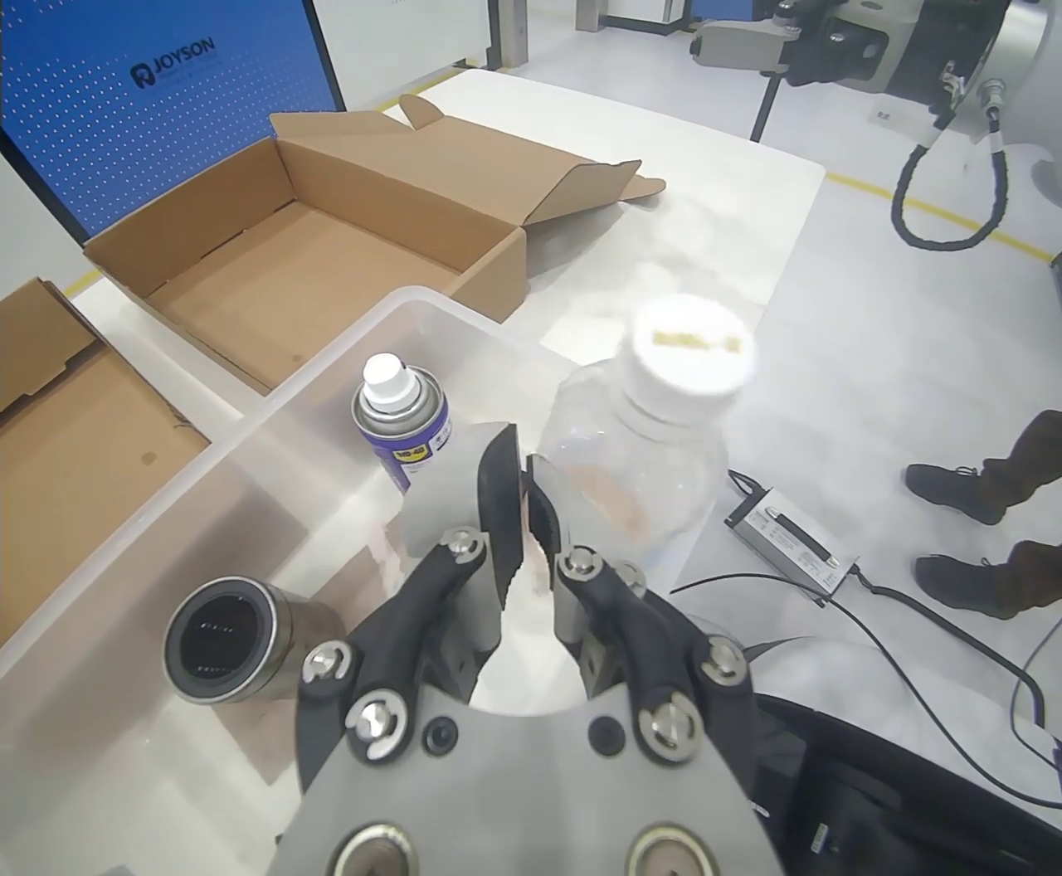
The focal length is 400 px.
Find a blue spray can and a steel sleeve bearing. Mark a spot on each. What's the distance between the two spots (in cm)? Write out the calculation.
Blue spray can: at (402, 422), depth ≈ 17.2 cm
Steel sleeve bearing: at (232, 640), depth ≈ 17.4 cm
Gap in the image plane ≈ 12.7 cm
Depth gap = 17.4 - 17.2 = 0.2 cm
Straight-line distance = sqrt(gap in the image plane^2 + depth gap^2) = sqrt(12.7^2 + 0.2^2) = 12.7 cm
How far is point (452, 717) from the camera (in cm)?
6.2
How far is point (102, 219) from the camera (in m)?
1.575
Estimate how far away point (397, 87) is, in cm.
237.8
